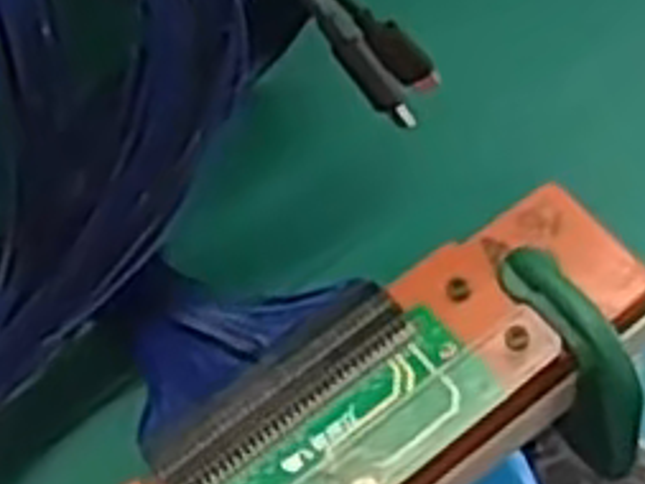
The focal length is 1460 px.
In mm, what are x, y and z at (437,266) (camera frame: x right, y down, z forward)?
(34, 7, 427)

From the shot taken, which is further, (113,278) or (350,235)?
(350,235)

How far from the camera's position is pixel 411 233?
47.2cm

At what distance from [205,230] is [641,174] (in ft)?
0.469

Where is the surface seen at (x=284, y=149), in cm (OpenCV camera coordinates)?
(-1.2, -3.0, 48.3)

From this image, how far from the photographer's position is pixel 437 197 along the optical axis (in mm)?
480

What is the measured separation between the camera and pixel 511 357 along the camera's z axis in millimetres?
406

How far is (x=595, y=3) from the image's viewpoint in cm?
50.2

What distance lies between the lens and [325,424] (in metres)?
0.405

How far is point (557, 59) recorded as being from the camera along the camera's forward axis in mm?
500

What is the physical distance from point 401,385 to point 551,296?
51 mm

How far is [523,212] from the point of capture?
1.436 feet

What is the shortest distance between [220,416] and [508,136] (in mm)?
152

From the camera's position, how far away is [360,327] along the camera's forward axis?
416mm

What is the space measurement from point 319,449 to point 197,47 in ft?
0.372

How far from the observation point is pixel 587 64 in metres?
0.497

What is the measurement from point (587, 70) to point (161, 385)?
18.7 centimetres

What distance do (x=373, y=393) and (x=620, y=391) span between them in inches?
2.80

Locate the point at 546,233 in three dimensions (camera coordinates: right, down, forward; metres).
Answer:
(0.067, -0.003, 0.435)
